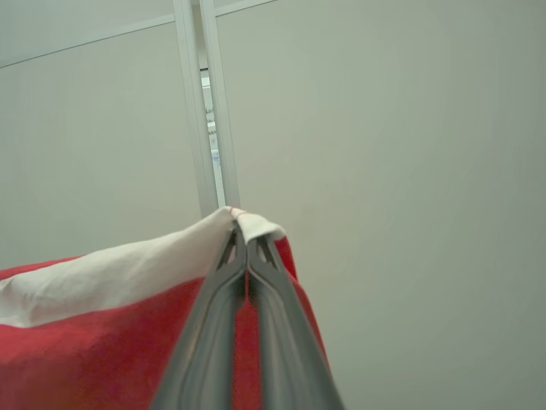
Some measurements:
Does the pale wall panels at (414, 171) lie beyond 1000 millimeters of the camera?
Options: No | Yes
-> No
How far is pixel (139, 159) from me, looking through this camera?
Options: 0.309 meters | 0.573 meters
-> 0.573 meters
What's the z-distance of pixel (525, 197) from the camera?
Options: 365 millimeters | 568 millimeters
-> 568 millimeters
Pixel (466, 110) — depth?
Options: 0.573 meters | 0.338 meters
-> 0.573 meters
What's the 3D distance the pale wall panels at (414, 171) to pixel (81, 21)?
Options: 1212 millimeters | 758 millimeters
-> 758 millimeters
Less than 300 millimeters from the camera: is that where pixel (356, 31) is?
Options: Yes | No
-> No
